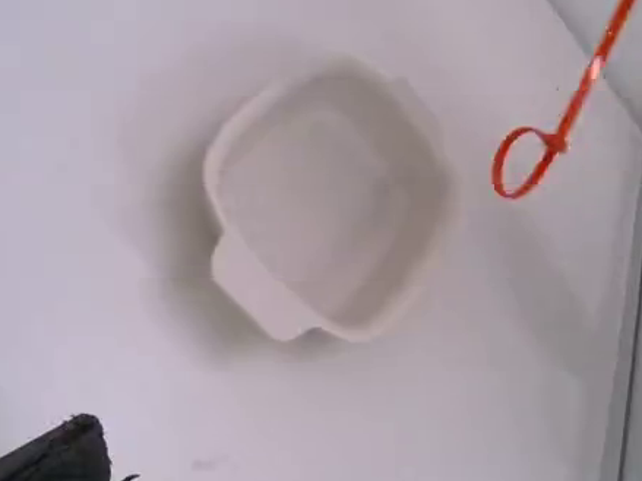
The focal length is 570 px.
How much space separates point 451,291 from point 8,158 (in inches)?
11.59

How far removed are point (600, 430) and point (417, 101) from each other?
324 mm

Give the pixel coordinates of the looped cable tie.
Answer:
[559,132]

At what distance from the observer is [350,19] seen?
19.14 inches

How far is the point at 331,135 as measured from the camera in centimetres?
40.9

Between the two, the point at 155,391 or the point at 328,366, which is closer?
the point at 155,391

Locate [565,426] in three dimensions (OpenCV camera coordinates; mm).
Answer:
(198, 151, 445)

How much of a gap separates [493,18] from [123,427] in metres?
0.617

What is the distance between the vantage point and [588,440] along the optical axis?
0.457m

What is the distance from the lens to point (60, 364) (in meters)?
0.257

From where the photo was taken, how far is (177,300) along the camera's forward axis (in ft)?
0.981

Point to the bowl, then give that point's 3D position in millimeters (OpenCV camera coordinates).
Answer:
[240,272], at (-37, 15, 277)

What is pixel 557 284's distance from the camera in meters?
0.523

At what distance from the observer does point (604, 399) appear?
49.5 centimetres

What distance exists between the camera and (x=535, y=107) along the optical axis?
25.38 inches

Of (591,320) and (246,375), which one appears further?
(591,320)

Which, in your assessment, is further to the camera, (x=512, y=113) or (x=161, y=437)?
(x=512, y=113)

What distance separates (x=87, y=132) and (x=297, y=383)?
17.3cm

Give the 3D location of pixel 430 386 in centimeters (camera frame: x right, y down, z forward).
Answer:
(7.4, 9.8, 37.7)
